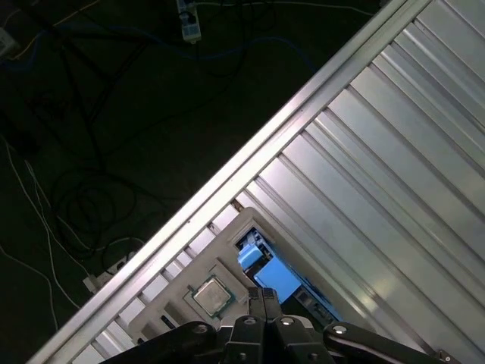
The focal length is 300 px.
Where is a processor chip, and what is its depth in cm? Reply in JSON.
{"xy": [213, 297], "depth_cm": 34.0}
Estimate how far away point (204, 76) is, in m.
1.204
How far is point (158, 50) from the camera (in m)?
1.206
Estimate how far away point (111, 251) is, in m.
1.190
